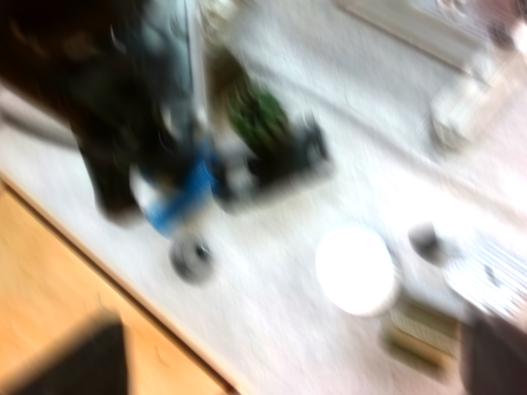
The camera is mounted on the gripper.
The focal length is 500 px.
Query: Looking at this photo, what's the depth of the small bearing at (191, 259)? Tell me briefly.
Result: 15.8 in from the camera.
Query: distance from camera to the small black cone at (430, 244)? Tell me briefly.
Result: Around 13.2 in.
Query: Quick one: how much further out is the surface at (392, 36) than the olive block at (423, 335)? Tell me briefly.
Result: I'd say 3.7 in.
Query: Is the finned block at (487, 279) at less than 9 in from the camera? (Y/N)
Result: N
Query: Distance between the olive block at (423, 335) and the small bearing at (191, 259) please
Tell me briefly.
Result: Around 7.3 in, point to point.
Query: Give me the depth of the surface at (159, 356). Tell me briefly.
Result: 15.4 in.
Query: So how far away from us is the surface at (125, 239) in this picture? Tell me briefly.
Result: Looks like 16.8 in.
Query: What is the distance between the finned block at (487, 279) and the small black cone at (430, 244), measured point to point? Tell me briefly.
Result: Roughly 1.7 in in a straight line.
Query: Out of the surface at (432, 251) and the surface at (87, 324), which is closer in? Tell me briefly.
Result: Going with the surface at (432, 251).
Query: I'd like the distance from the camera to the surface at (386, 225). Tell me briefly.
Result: Maybe 14.3 in.
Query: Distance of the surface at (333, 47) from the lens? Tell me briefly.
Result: Roughly 16.2 in from the viewpoint.
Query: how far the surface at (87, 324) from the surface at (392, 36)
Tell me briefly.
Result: Straight line: 13.4 in.
